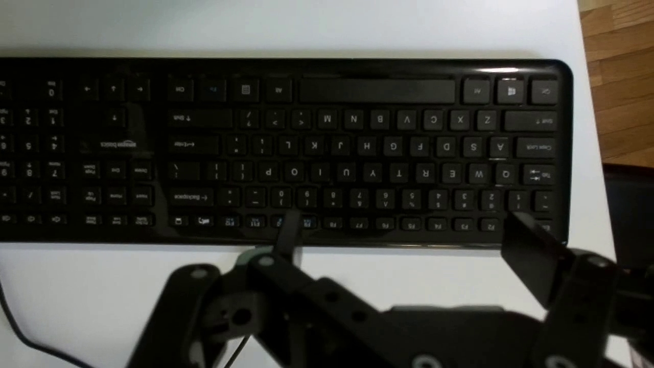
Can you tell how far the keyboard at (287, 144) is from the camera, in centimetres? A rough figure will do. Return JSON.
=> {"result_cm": 27}
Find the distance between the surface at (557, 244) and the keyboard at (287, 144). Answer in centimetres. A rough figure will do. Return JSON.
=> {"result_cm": 19}
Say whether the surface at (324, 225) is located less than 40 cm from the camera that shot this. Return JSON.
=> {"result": true}
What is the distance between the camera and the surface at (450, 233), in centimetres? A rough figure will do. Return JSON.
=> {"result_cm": 27}
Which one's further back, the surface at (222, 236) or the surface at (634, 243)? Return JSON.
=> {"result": "surface at (634, 243)"}
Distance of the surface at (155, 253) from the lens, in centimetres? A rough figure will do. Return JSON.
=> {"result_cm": 30}
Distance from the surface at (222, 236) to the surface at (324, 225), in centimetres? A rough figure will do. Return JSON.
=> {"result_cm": 8}
